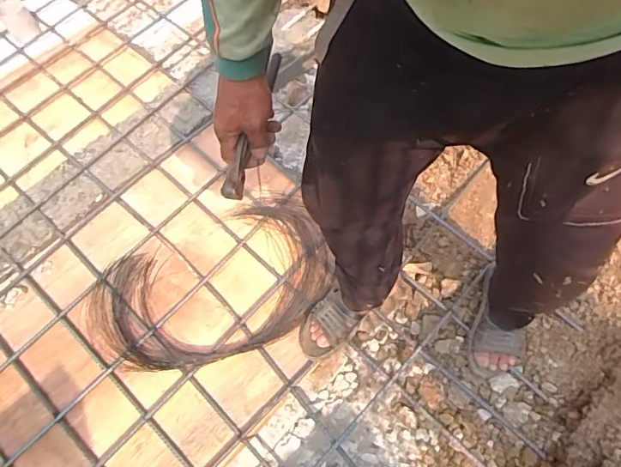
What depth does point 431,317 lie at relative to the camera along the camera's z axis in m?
1.129

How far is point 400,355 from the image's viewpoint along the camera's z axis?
3.679 ft

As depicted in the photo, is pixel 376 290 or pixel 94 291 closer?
pixel 376 290

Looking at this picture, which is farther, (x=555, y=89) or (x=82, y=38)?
(x=82, y=38)

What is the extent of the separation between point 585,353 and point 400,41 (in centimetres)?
85.4

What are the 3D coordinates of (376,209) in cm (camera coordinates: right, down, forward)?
(9.3, -3.4, 68.1)

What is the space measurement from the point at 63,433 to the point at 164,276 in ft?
1.295

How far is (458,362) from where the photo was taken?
1078mm

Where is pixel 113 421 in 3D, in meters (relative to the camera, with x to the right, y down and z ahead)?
(-0.424, 0.404, 1.031)

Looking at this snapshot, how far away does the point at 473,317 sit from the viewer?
3.590ft

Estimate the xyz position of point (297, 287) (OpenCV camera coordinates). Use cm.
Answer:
(-3.2, 12.8, 114.3)

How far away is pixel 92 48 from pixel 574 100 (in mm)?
1588

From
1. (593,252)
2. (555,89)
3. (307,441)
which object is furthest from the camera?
(307,441)

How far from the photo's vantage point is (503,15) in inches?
13.56

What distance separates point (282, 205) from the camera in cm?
123.2

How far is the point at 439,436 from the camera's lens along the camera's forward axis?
40.02 inches

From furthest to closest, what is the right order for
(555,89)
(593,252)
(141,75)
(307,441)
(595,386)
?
1. (141,75)
2. (307,441)
3. (595,386)
4. (593,252)
5. (555,89)

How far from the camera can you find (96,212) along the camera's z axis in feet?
4.179

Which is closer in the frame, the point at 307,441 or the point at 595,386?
the point at 595,386

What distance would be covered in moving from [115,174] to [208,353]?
1.927 feet

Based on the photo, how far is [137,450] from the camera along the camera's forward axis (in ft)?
3.291

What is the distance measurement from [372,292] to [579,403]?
45.9cm

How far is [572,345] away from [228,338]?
759 millimetres
